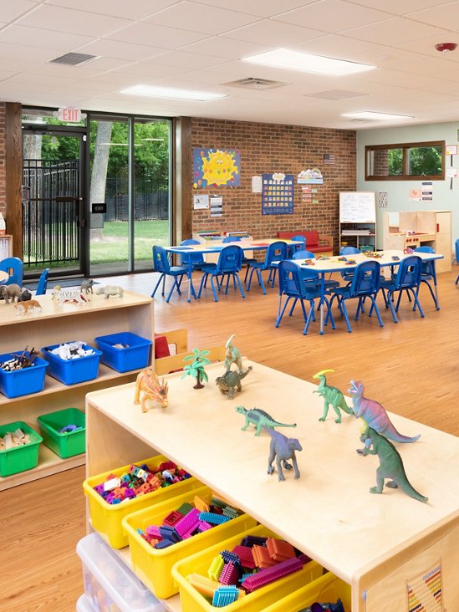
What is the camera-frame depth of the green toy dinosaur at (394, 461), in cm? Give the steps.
Edges: (366, 425), (410, 497)
Real span across the line of sight ≈ 18.1 cm
Span in pixels = √((410 - 366)² + (497 - 425)²) = 84 px
Focal length ≈ 660 px
Depth = focal length · real span / span in pixels = 660 · 18.1 / 84 = 142.2 cm
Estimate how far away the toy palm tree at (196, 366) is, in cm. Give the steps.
Edges: (202, 349), (195, 389)
Real span across the line of sight ≈ 13.5 cm
Span in pixels = √((202 - 195)² + (389 - 349)²) = 41 px
Depth = focal length · real span / span in pixels = 660 · 13.5 / 41 = 217.3 cm
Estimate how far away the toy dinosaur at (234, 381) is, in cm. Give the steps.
Edges: (219, 391), (252, 368)
Real span across the line of sight ≈ 12.6 cm
Span in pixels = √((252 - 219)² + (391 - 368)²) = 40 px
Depth = focal length · real span / span in pixels = 660 · 12.6 / 40 = 207.9 cm
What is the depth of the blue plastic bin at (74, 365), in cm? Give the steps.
Edges: (42, 354), (100, 354)
Real span across the line of sight ≈ 30.6 cm
Span in pixels = 100 - 42 = 58 px
Depth = focal length · real span / span in pixels = 660 · 30.6 / 58 = 348.2 cm
